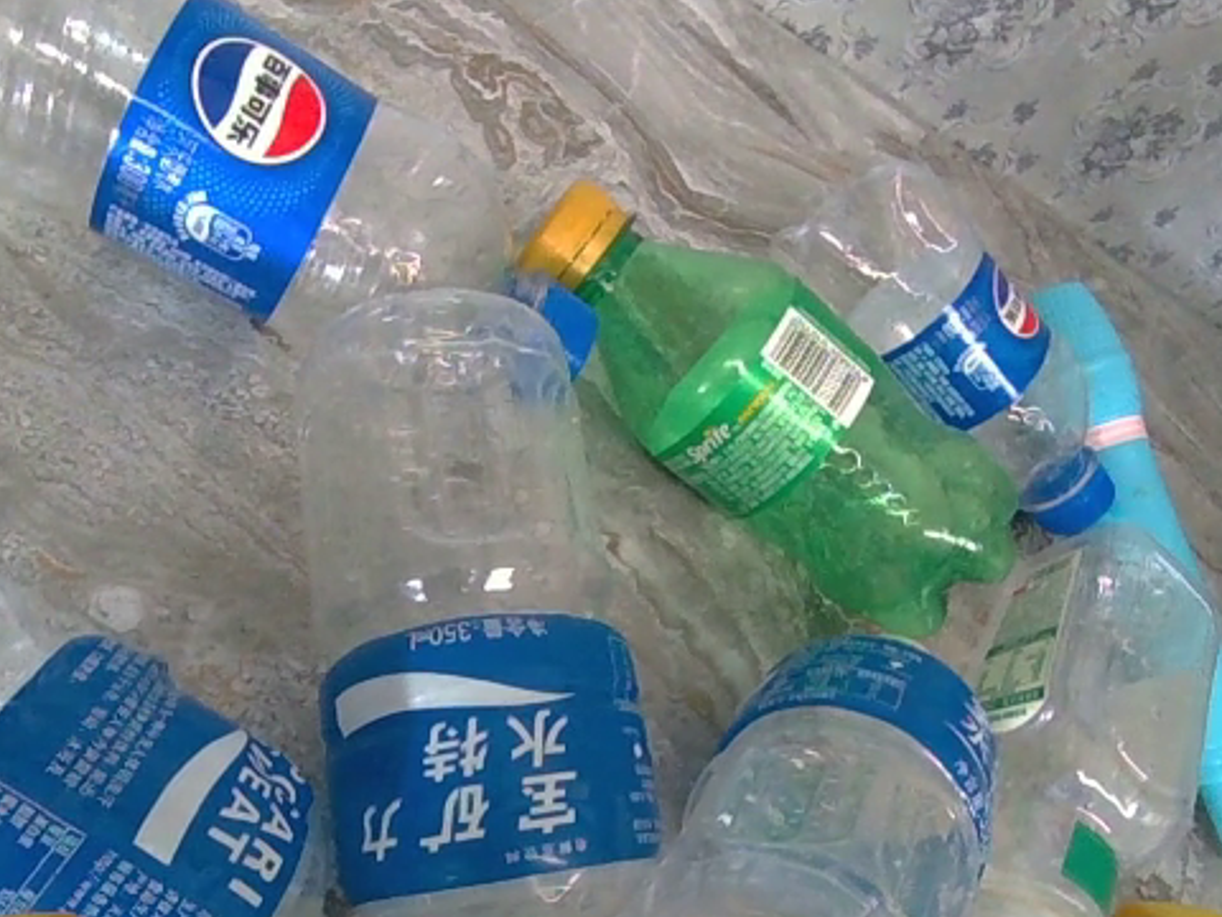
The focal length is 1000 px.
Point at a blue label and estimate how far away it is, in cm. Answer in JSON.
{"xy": [110, 803], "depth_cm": 13.6}
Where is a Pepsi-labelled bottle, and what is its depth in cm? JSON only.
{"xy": [133, 105], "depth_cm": 19.3}
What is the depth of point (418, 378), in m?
0.20
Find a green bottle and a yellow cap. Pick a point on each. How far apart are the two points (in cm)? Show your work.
Green bottle: at (744, 385), depth ≈ 25.5 cm
Yellow cap: at (584, 220), depth ≈ 25.7 cm
Offset in the image plane ≈ 5.9 cm
Depth offset = 25.7 − 25.5 = 0.2 cm
Distance = √(offset in the image plane² + depth offset²) = √(5.9² + 0.2²) = 5.9 cm
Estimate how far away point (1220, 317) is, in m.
0.58
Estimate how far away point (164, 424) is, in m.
0.23
